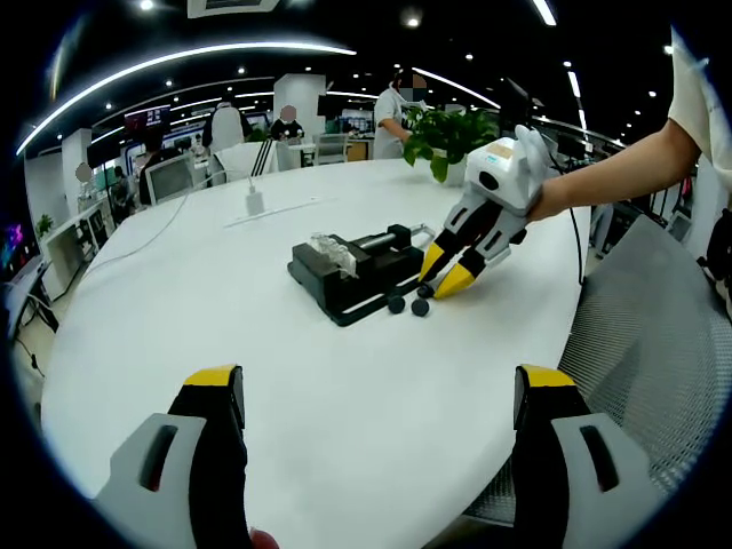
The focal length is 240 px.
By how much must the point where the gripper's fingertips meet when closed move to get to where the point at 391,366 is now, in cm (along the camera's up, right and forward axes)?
(-2.4, 1.1, 7.3)

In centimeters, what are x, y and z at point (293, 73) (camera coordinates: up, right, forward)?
(421.5, -177.4, 382.0)

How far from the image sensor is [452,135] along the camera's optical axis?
0.666m

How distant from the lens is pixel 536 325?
223mm

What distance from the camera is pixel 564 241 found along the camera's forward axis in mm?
436

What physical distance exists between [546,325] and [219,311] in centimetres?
37.4

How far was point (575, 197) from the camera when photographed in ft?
0.676

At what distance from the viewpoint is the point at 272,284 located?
28.3cm

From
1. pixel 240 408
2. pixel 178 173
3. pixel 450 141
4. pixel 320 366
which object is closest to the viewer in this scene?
pixel 240 408

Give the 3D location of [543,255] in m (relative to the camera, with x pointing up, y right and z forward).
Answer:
(0.021, 0.314, 0.371)

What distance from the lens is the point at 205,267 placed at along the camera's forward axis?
12.20 inches

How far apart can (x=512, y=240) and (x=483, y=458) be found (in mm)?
210

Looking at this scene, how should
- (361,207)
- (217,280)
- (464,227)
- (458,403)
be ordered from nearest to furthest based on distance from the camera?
1. (458,403)
2. (464,227)
3. (217,280)
4. (361,207)

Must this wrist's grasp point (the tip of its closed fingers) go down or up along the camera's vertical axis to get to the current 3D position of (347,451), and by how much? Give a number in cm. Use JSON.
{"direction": "down", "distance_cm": 6.3}

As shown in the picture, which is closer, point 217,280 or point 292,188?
point 217,280

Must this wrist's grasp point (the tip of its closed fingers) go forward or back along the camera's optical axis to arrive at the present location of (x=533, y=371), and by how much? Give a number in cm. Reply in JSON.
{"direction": "back", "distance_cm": 2.7}

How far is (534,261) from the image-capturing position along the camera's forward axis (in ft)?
1.148

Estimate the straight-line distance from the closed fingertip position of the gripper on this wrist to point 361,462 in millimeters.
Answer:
69

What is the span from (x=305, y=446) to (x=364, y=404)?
0.054m

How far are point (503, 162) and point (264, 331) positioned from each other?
0.899 feet

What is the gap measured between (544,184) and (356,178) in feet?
2.354

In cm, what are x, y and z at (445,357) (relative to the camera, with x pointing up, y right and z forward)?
(-7.9, 6.2, 19.6)

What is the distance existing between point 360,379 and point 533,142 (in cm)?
25.2

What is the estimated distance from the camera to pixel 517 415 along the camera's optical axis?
0.259 ft

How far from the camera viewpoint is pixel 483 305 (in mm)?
254

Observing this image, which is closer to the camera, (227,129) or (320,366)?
(320,366)

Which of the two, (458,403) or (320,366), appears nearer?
(458,403)
